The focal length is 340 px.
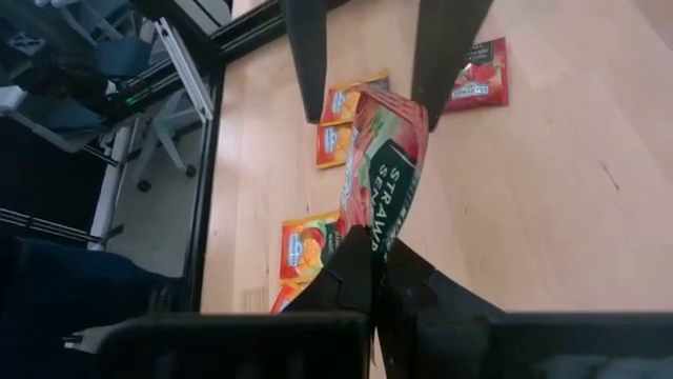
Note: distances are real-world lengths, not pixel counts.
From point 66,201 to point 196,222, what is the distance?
207.4cm

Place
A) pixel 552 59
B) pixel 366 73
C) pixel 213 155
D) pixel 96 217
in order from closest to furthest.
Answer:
1. pixel 552 59
2. pixel 366 73
3. pixel 213 155
4. pixel 96 217

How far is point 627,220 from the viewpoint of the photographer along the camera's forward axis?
0.758ft

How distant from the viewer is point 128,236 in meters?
1.920

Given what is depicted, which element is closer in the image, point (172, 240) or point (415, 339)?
point (415, 339)

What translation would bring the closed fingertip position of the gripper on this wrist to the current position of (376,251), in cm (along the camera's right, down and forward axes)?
(0.0, -0.2, -2.2)

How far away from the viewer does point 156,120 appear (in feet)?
6.269

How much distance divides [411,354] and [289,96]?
42.0cm

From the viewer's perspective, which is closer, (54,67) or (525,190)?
(525,190)

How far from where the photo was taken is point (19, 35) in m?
0.520

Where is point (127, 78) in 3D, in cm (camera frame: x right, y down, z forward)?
(-39.2, -20.4, 63.7)

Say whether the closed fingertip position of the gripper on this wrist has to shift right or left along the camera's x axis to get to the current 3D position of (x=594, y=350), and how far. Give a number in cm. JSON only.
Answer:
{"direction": "right", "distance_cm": 1.7}

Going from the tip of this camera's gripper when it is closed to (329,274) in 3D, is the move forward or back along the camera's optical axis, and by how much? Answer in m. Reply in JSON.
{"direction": "back", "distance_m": 0.036}

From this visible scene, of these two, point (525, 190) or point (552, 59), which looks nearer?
point (525, 190)

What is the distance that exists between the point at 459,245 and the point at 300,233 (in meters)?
0.153

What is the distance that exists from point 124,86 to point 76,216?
5.944 feet

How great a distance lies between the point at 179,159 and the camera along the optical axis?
1846 millimetres

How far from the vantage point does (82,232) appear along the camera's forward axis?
1990 millimetres

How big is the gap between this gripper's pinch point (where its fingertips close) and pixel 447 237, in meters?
0.191

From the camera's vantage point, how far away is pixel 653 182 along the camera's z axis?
0.233 m

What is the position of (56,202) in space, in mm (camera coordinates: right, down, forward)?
(-1583, 89, 1912)

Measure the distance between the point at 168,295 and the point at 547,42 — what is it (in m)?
0.456

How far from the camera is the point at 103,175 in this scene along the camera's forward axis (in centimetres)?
219.2

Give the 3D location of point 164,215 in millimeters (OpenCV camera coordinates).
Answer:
(-928, 152, 1839)

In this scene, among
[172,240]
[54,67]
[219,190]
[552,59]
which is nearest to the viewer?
[552,59]

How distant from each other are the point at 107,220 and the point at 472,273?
2.345 m

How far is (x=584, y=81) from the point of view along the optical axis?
28.2 centimetres
